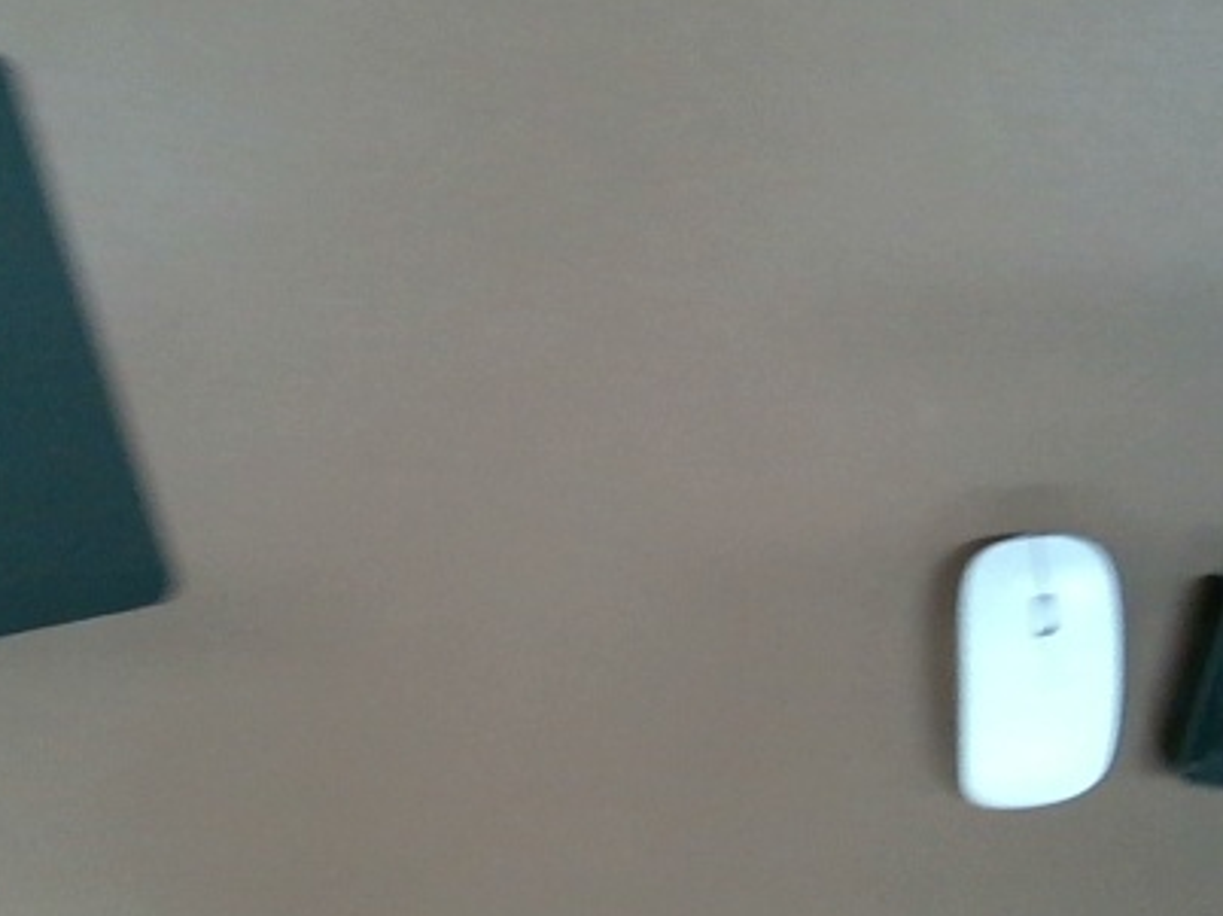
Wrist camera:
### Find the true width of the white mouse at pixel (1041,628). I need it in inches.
2.3 inches

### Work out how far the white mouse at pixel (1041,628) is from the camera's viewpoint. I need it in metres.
0.433 metres

